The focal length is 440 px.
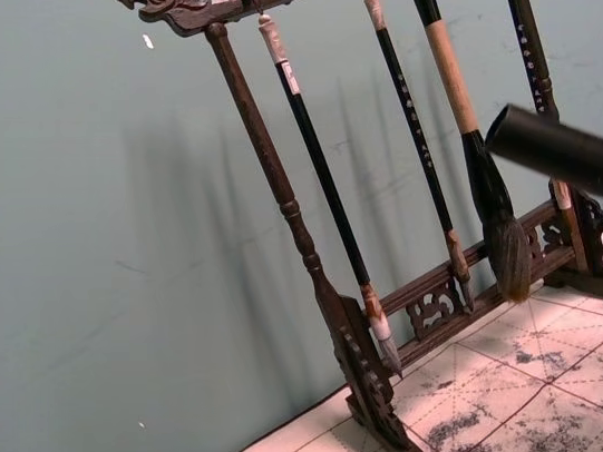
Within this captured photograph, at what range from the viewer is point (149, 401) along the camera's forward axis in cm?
37.0

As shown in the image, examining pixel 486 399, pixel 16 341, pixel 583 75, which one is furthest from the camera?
pixel 583 75

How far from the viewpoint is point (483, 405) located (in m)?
0.296

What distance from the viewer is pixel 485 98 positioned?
45.1 centimetres

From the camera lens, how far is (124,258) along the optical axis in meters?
0.347

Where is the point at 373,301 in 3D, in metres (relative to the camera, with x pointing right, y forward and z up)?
(0.048, 0.292, -0.050)

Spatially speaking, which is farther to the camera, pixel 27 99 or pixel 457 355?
pixel 457 355

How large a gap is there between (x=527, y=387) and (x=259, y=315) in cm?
21.7

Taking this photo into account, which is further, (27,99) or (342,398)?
(342,398)

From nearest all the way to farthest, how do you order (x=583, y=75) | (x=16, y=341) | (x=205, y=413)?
(x=16, y=341), (x=205, y=413), (x=583, y=75)

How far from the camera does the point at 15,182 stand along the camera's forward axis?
1.019 feet

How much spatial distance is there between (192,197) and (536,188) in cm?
32.3

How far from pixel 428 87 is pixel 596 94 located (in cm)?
22.9

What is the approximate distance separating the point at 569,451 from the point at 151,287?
1.008ft

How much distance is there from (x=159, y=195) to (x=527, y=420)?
1.000 feet

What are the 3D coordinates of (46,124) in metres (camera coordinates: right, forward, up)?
(-0.185, 0.313, 0.074)

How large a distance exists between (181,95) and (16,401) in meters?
0.271

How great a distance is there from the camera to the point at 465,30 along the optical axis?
43.1 cm

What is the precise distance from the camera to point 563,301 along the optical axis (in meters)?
0.350

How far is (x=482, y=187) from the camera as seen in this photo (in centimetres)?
31.7

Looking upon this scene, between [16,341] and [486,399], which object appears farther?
[16,341]

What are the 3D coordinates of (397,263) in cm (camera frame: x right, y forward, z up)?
(9.5, 43.6, -3.7)

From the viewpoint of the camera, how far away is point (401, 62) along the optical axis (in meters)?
0.410
